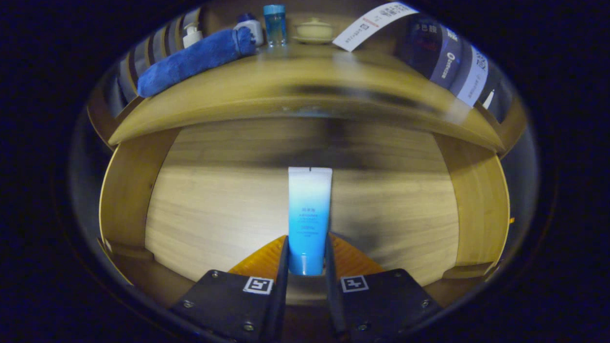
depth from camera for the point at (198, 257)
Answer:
I'd estimate 13.4 centimetres.
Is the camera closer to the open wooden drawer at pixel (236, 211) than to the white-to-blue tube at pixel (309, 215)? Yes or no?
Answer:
No.
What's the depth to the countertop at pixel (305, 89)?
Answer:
That's 8.4 centimetres.
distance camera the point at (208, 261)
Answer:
The depth is 13.3 centimetres.
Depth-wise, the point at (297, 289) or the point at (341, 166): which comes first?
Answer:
The point at (297, 289), it seems.
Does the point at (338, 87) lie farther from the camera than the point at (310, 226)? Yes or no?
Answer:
No.
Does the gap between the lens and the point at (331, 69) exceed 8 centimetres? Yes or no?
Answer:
Yes.
